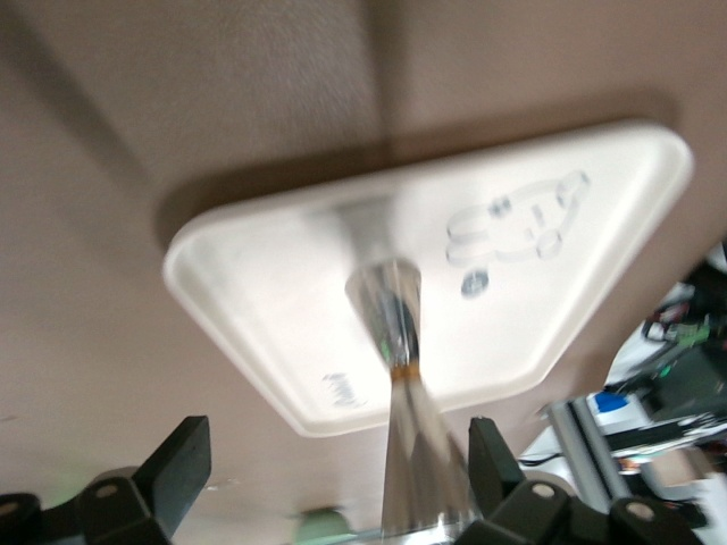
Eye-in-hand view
Question: At what distance from the camera does the bottle located at (398, 330) appear?
Answer: 20.8 centimetres, roughly.

Question: At what distance from the camera does the tray located at (226, 273) appear?
Answer: 19.8 centimetres, roughly.

Question: At what distance from the camera does the spot at pixel (453, 82) appear?
Answer: 14.3 centimetres, roughly.

Question: At what distance from the camera does the spot at pixel (43, 370) appear?
Answer: 24.4 centimetres, roughly.

